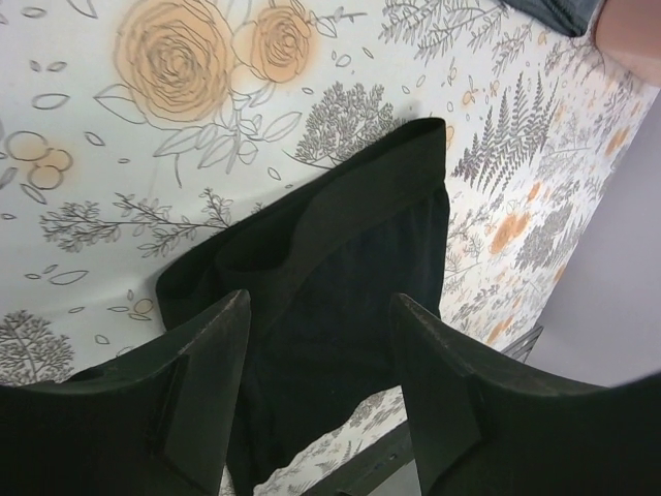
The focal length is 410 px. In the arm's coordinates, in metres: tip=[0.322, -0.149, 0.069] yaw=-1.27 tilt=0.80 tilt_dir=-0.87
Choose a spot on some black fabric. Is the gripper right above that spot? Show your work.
Black fabric: pixel (322, 258)
Spot straight below the gripper: (250, 252)
Offset right in the picture ≈ 0.041 m
Offset up in the picture ≈ -0.021 m
Picture right, in the arm's axes = (cos(yaw), sin(yaw)) = (cos(-1.27), sin(-1.27)) = (0.296, -0.955)
Picture up, in the arm's axes = (-sin(yaw), cos(yaw)) = (0.955, 0.296)
Move = offset right · picture right + offset up · picture up = 0.041 · (0.296, -0.955) + (-0.021) · (0.955, 0.296) = (-0.008, -0.045) m
Goal = tip + move = (0.322, -0.149) + (-0.008, -0.045) = (0.314, -0.194) m
Distance to move = √((-0.008)² + (-0.045)²) = 0.046 m
Lined up (within 0.02 m)? 0.046 ≥ 0.02, so no
